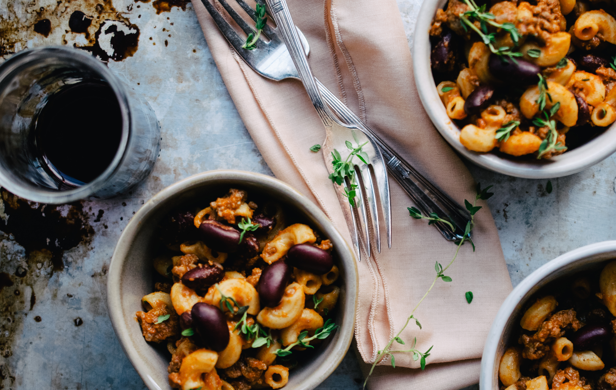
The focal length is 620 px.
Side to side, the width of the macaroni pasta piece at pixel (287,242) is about 9 millimetres.
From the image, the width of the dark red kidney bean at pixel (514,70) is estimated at 11 millimetres.
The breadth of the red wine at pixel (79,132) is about 55 millimetres.
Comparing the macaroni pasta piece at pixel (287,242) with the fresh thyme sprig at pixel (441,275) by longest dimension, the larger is the fresh thyme sprig.
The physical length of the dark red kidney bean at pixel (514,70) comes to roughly 23 millimetres.
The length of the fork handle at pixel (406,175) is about 116 millimetres.
